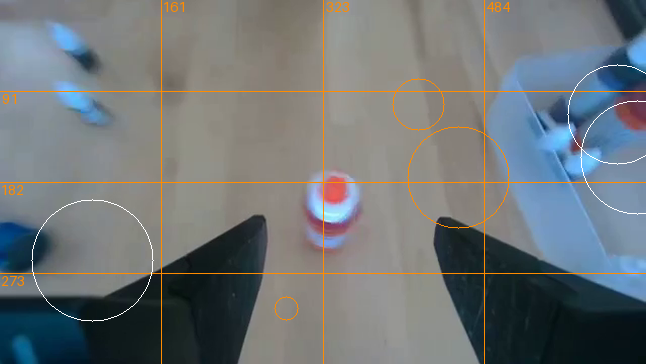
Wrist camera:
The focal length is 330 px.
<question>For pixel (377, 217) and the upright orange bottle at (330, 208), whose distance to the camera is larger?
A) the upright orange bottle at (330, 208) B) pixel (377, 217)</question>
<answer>B</answer>
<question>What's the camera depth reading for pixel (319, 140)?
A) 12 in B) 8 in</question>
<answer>A</answer>
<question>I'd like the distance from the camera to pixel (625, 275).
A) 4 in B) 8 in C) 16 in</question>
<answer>B</answer>
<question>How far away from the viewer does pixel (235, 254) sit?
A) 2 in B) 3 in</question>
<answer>B</answer>
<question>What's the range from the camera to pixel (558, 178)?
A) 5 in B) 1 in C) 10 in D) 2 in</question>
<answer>C</answer>
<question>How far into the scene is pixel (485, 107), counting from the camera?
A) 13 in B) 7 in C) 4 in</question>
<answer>A</answer>
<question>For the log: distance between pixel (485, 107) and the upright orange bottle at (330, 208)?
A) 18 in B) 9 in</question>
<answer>B</answer>
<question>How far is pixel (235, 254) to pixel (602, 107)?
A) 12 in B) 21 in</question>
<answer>A</answer>
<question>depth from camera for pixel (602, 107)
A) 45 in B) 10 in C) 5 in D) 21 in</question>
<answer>B</answer>
